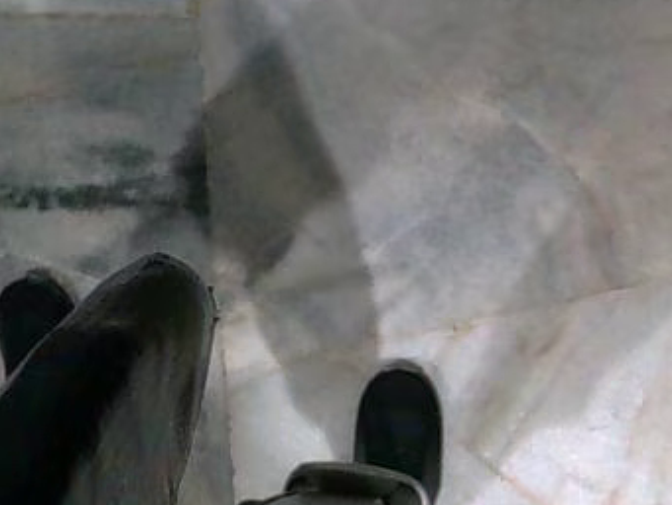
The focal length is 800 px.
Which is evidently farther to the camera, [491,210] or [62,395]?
[491,210]

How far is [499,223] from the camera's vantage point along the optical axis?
24.80 inches

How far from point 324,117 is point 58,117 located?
217 millimetres

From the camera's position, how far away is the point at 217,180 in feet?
2.169

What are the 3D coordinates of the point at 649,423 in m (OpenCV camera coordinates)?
(0.255, 0.139, 0.632)

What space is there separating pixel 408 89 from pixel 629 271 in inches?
8.91

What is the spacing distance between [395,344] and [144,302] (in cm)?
56.9

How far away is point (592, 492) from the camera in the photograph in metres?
0.640

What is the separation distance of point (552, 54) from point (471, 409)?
0.962 feet

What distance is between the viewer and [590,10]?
625 mm

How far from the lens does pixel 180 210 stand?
663mm

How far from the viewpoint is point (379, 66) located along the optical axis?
2.121ft

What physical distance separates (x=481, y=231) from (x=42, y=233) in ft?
1.171

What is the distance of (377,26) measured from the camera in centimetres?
64.6

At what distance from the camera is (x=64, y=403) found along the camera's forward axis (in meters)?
0.069

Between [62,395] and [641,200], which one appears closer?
[62,395]

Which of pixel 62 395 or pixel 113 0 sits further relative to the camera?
pixel 113 0

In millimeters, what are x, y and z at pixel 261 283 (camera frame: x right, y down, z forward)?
(-60, 25, 656)

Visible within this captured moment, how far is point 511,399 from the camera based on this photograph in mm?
647

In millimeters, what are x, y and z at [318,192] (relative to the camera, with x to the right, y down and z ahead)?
(-14, -48, 655)

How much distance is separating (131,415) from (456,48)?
0.602 m
